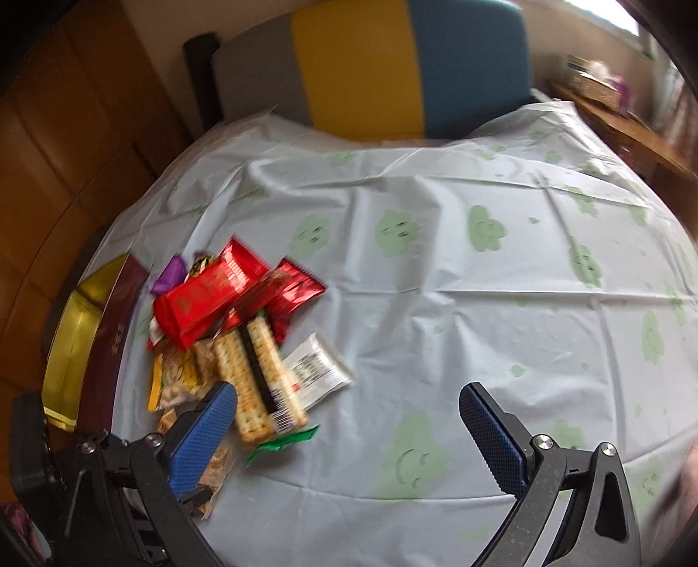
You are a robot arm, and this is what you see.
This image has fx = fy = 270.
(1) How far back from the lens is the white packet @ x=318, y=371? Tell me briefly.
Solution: The white packet @ x=318, y=371 sits about 0.195m away.
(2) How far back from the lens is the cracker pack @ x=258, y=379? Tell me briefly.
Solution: The cracker pack @ x=258, y=379 sits about 0.176m away.
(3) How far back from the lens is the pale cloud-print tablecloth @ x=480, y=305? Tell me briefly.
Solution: The pale cloud-print tablecloth @ x=480, y=305 sits about 0.208m away.
